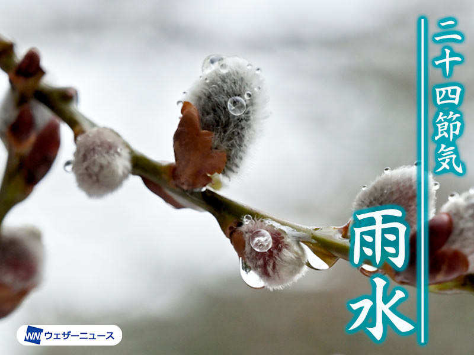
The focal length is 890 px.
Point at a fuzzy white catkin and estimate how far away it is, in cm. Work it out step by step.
Pixel: (217, 110)
Edges: (222, 55), (237, 169)
Span in pixels = √((237 - 222)² + (169 - 55)²) = 115 px
True span ≈ 1.5 cm
Distance from the camera = focal length · true span / span in pixels = 890 · 1.5 / 115 = 11.6 cm
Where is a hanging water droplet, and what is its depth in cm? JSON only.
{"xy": [250, 276], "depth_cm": 11.1}
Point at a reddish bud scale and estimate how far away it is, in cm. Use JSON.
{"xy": [42, 152], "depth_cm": 11.1}
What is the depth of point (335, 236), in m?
0.11
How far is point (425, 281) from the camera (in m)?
0.10
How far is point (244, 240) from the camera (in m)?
0.11
